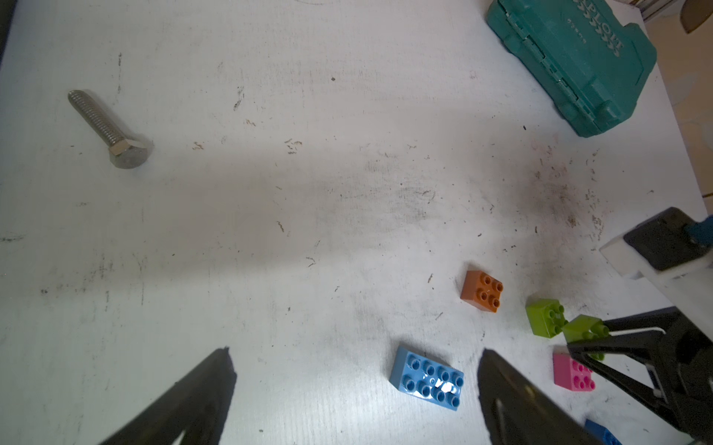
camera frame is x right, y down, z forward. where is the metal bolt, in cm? (-17.5, -5.1, 19.1)
